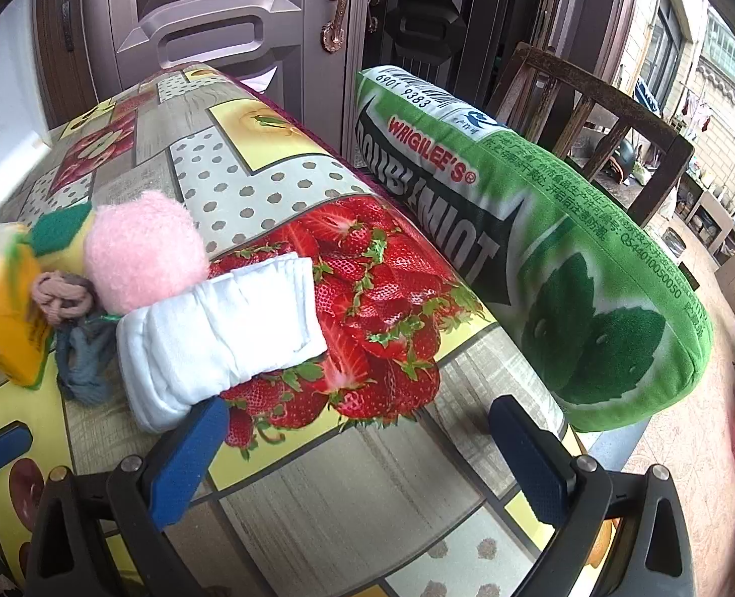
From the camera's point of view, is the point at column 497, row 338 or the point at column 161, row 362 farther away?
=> the point at column 497, row 338
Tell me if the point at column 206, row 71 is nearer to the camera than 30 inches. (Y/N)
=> Y
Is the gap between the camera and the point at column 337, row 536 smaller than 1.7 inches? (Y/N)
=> N
